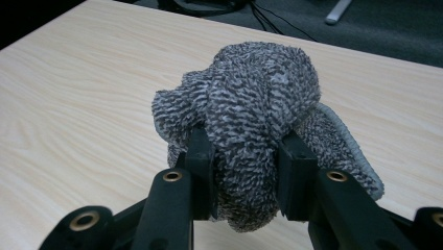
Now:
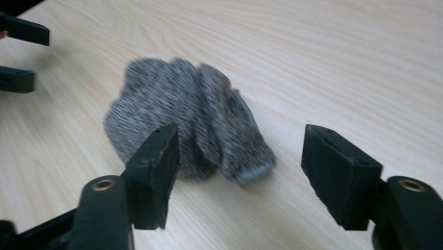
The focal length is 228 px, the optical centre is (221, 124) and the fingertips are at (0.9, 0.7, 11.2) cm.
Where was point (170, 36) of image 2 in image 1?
[45, 131]
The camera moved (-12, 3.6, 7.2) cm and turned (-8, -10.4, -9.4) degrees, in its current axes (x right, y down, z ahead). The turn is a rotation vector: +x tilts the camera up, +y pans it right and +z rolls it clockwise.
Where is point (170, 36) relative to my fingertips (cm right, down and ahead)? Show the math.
Match in image 1: (45, 131)
Lens distortion: small
Corrected for the turn = (45, 131) rotated by (8, 10.4, 9.4) degrees = (105, 77)
Disparity in x = 105 - 170 = -65 px
Pixels from centre = 105 - 221 = -116 px
Depth = (focal length * move right - pixels from centre * move ahead) / disparity = (228 * (-12) - (-116) * 7.2) / (-65) = (-2736 - (-835.2)) / (-65) = -1900.8 / (-65) = 29.2 cm
Right of the camera = (x - centre x) * depth / focal length = (170 - 221) * 29.2 / 228 = -6.5 cm
Down from the camera = (y - centre y) * depth / focal length = (36 - 124) * 29.2 / 228 = -11.3 cm
Offset = (right, down, depth) - fingertips = (-6.5, -11.3, 29.2) - (0.9, 0.7, 11.2) = (-7.4, -12.0, 18.0) cm
Would closing now pinch that exact spot? no
